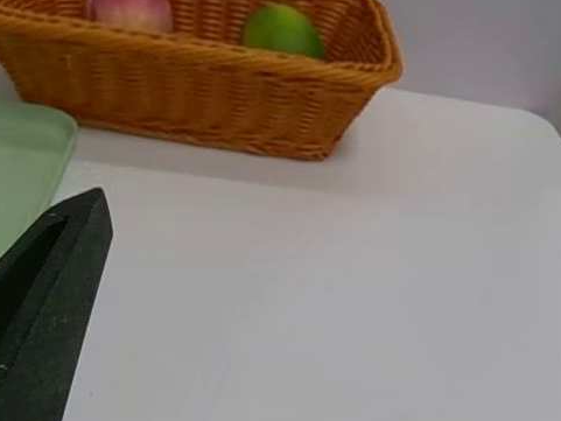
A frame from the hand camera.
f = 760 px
Which of the two, the spot at pixel (x=118, y=279) or the spot at pixel (x=449, y=1), is further from the camera?
Given the spot at pixel (x=118, y=279) and the spot at pixel (x=449, y=1), the farther one from the lens is the spot at pixel (x=449, y=1).

Say the depth of the spot at pixel (x=474, y=21).
The camera's distance to the spot at pixel (x=474, y=21) comes out to 27.0 inches.

Less than 17 inches between the lens and the spot at pixel (x=401, y=44)?
no

Would you say the spot at pixel (x=311, y=334) or the spot at pixel (x=159, y=99) is farther from the camera?
Measured from the camera, the farther of the spot at pixel (x=311, y=334) and the spot at pixel (x=159, y=99) is the spot at pixel (x=159, y=99).

How far into the scene is the spot at pixel (x=144, y=316), counting from the camera?
Relative to the camera, the spot at pixel (x=144, y=316) sits at a depth of 15.6 inches.

